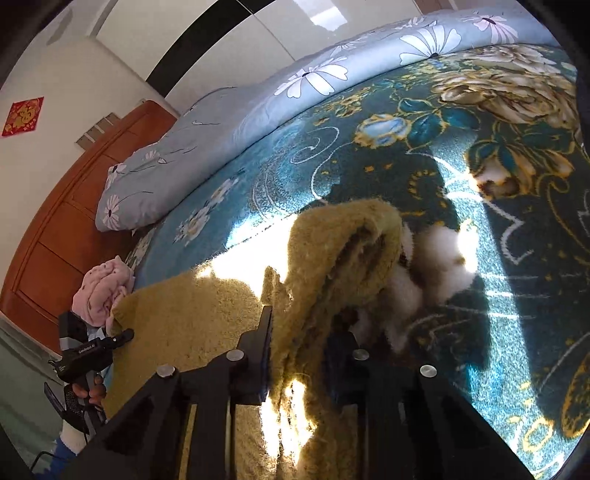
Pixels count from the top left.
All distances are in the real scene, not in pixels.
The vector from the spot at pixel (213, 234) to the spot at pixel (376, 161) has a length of twenty-five centimetres.
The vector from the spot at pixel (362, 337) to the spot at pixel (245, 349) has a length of seven centimetres.
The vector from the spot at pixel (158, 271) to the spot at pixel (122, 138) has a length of one hundred twenty-seven centimetres.
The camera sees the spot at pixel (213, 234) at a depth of thirty-three centimetres.
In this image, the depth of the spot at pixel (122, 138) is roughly one hundred two centimetres.
